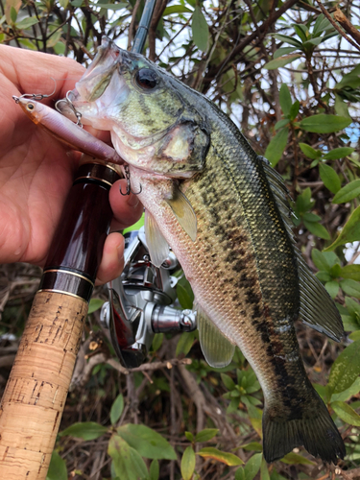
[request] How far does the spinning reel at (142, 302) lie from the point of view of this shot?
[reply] 0.265 m
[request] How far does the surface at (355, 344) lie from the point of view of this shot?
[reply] 0.244 m
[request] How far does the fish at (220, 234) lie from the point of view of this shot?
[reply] 0.217 m
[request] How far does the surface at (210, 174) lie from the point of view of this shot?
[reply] 0.217 m
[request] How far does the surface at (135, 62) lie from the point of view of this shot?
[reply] 0.207 m
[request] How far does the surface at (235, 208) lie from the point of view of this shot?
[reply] 0.217 m
